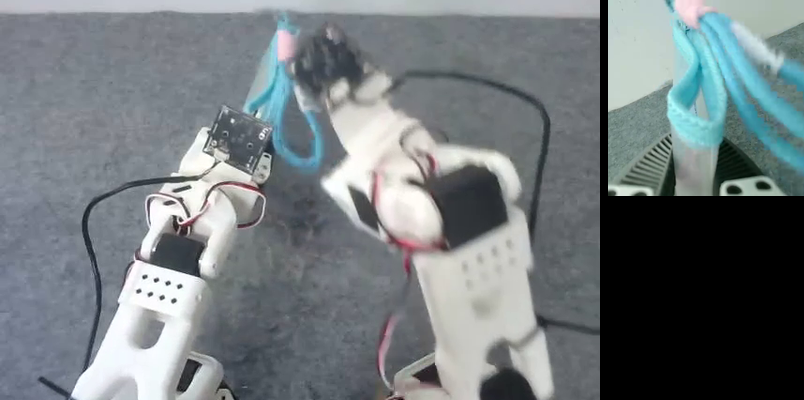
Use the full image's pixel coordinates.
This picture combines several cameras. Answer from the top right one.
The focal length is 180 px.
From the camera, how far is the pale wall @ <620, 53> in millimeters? 399 mm
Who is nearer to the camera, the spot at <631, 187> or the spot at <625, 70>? the spot at <631, 187>
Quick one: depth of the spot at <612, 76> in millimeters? 419 mm
